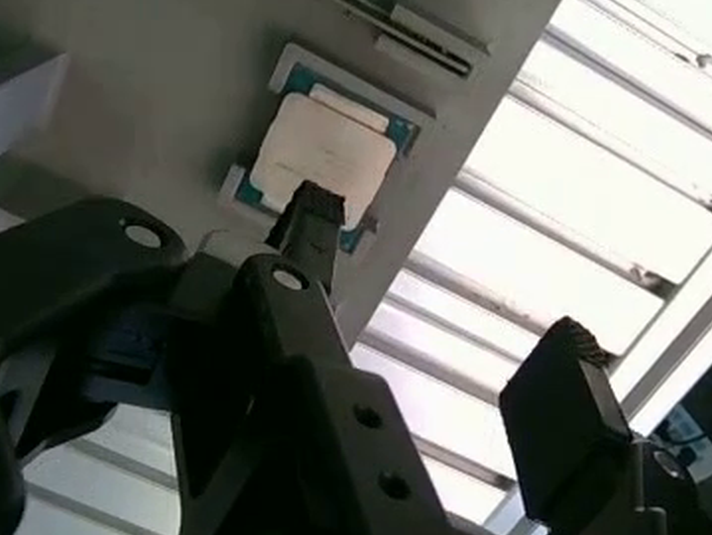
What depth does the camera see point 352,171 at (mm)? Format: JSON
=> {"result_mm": 281}
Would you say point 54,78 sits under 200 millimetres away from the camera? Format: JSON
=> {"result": false}
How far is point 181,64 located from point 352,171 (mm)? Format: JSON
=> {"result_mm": 70}
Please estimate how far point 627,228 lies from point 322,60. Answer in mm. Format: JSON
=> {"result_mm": 135}
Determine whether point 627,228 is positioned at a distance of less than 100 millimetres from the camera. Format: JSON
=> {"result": false}
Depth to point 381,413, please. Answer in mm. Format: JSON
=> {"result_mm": 89}
